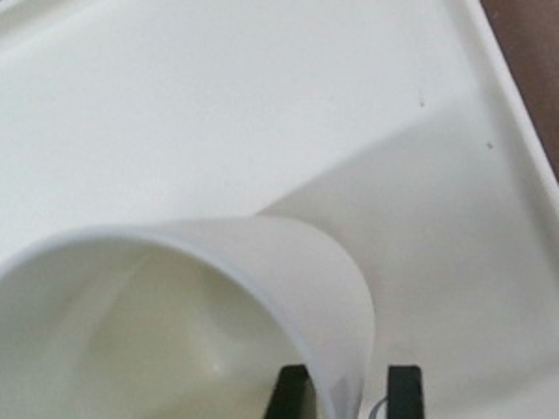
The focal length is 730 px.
point (x=410, y=348)–point (x=242, y=187) distance (centimeters):
6.6
true distance point (x=372, y=391) to point (x=335, y=266) (centimeters):
4.3
d(point (x=369, y=189), point (x=258, y=120)) (centimeters):
3.7
point (x=242, y=187) depth from viewpoint (centimeters):
21.3
point (x=372, y=391) z distance from camera (centimeters):
20.7
